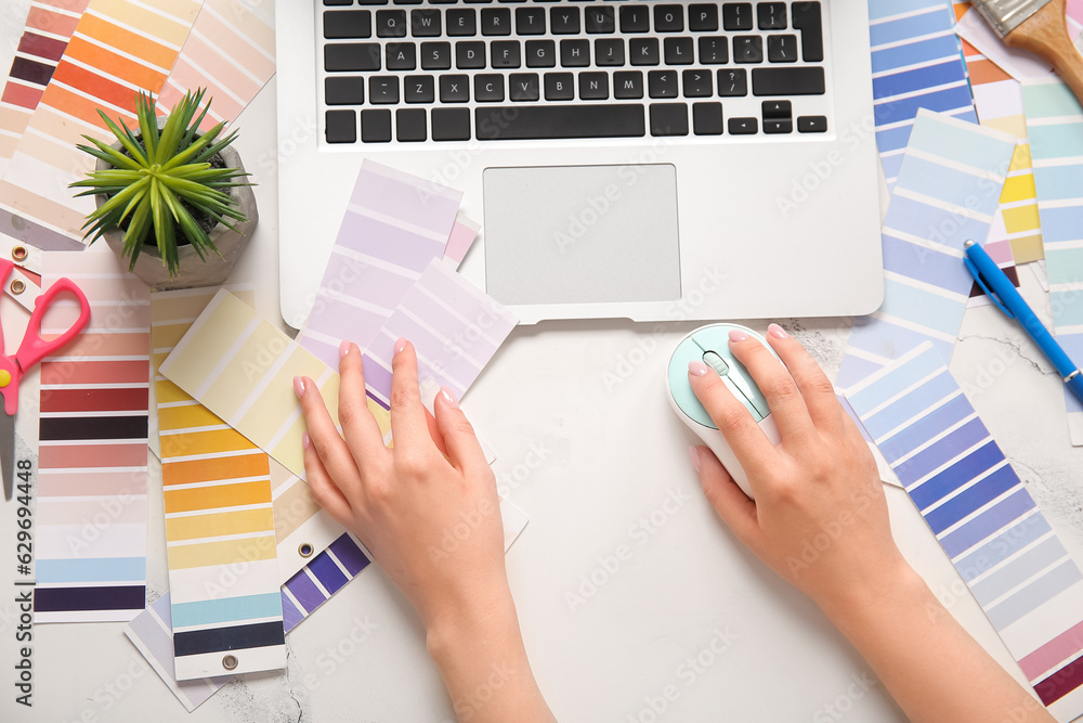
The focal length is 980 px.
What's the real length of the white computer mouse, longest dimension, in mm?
about 92 mm

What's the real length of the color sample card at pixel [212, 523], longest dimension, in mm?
about 206 mm

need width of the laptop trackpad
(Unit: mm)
about 102 mm

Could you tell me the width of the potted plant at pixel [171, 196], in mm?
about 83 mm

